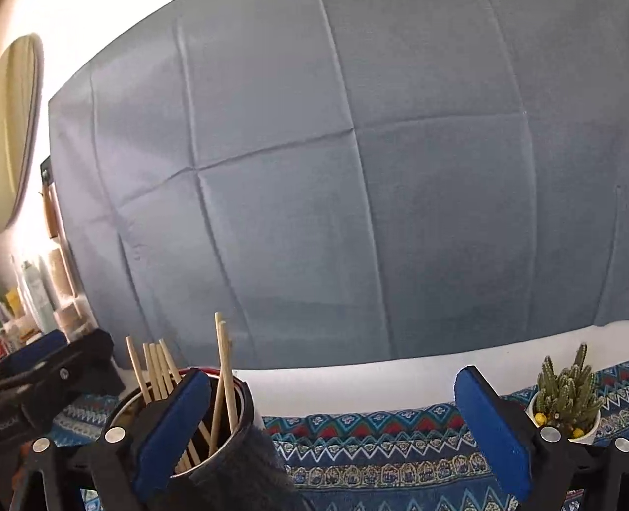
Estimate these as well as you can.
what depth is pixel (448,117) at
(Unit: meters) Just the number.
0.297
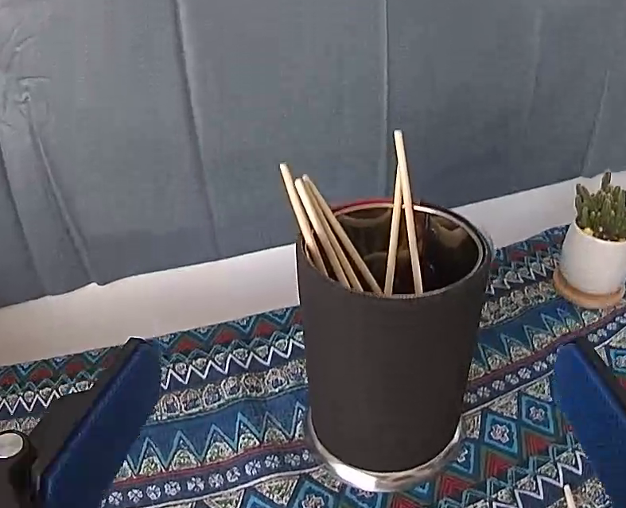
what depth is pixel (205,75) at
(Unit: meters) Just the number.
0.426
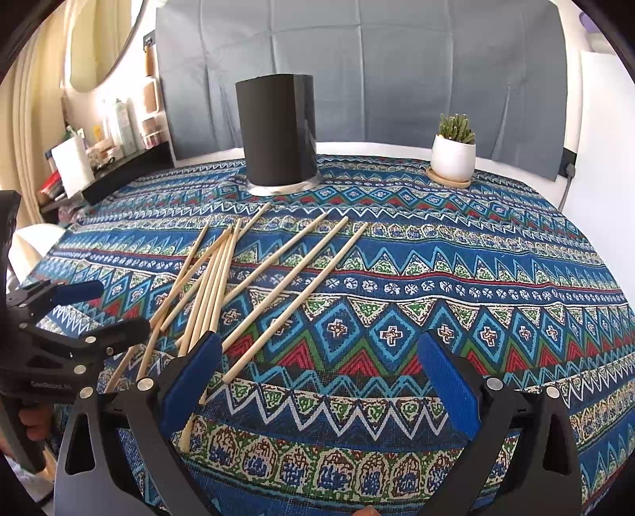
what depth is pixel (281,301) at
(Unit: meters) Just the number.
0.173
